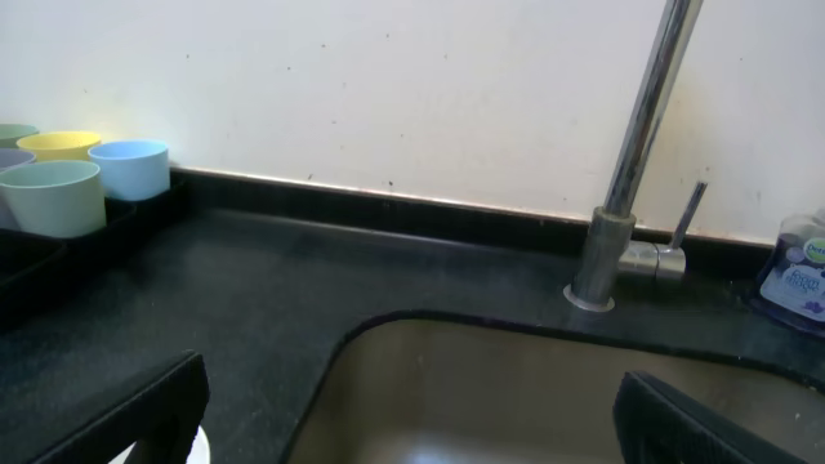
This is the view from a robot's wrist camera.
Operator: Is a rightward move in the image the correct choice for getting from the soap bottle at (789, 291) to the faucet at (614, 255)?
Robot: no
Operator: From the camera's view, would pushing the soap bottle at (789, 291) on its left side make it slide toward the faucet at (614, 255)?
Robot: no
